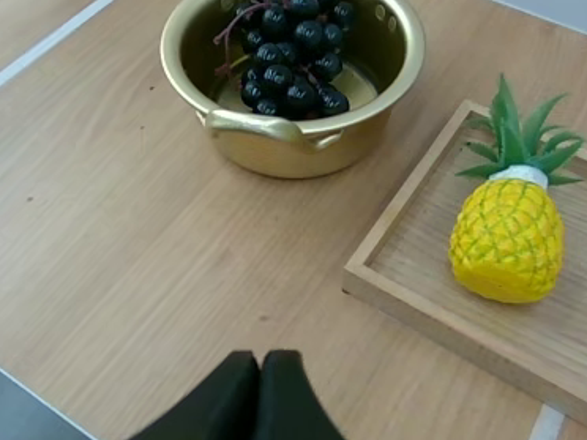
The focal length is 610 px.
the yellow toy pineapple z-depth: 12 in
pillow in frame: false
